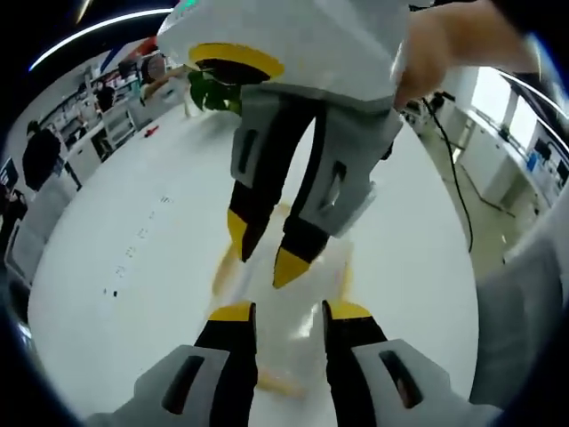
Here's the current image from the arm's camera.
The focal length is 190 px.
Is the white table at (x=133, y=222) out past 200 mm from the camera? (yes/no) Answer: yes
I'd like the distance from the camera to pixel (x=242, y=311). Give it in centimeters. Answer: It's 9.1 cm away.
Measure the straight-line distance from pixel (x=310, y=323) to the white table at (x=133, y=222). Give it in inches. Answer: 14.3 in or so.
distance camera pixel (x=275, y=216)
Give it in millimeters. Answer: 291 mm.
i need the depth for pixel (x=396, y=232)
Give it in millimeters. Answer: It's roughly 267 mm from the lens.
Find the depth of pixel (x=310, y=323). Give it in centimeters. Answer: The camera is 19.0 cm from pixel (x=310, y=323).
